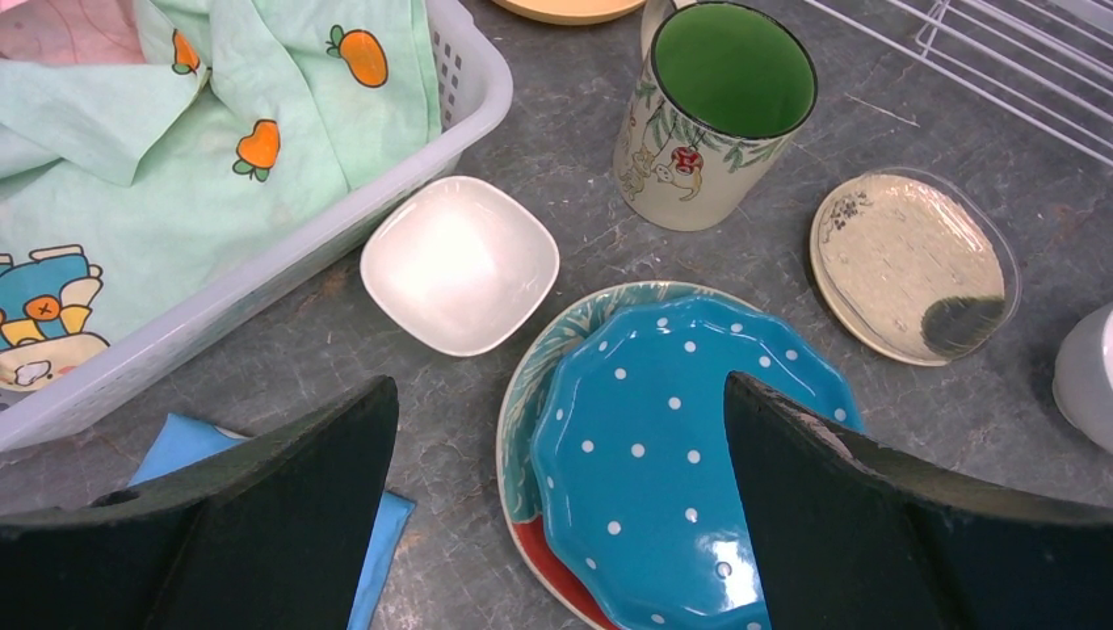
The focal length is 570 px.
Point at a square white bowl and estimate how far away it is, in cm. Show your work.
Location: (461, 256)
Edge pixels: (402, 328), (518, 202)
Size in the image = sqrt((518 - 402)^2 + (328 - 202)^2) = 171 px
Physical size ≈ 10.3 cm
Depth = focal length * physical size / size in the image = 570 * 10.3 / 171 = 34.3 cm
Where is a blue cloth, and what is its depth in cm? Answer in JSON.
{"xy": [190, 440], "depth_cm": 31.0}
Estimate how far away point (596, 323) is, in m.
0.356
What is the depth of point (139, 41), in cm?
35.2
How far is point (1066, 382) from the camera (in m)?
0.376
